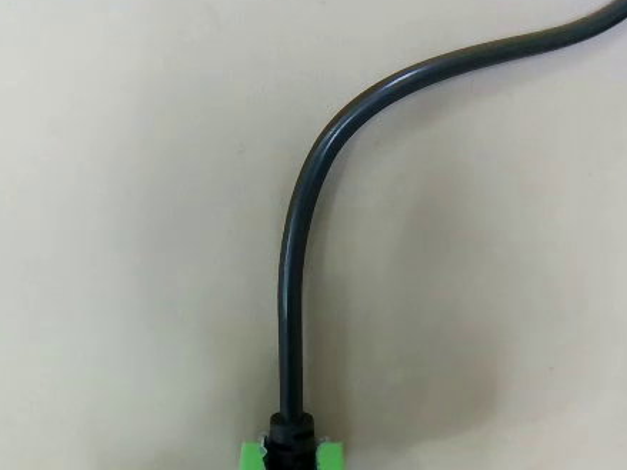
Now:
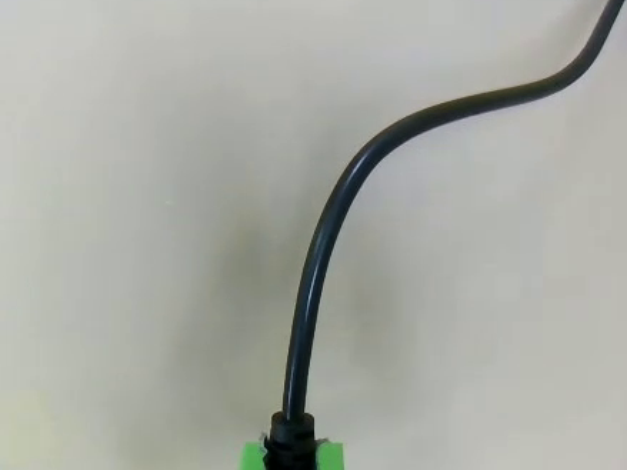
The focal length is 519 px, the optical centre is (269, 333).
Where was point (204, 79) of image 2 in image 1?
[7, 189]
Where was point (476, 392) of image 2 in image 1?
out of view
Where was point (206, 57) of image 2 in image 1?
[12, 159]
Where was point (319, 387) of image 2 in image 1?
out of view
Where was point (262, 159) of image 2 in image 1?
[65, 309]
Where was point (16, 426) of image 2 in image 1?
out of view
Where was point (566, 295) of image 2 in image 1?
out of view
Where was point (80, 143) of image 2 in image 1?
out of view
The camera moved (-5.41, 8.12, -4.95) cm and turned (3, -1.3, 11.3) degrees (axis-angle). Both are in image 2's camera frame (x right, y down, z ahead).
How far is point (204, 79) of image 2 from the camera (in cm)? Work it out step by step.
Match in image 1: (7, 189)
Lens distortion: too large to triangulate
Depth ~ 18.8 cm
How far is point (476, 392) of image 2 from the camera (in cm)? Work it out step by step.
Match in image 1: out of view, so can't triangulate
Depth ~ 22.9 cm
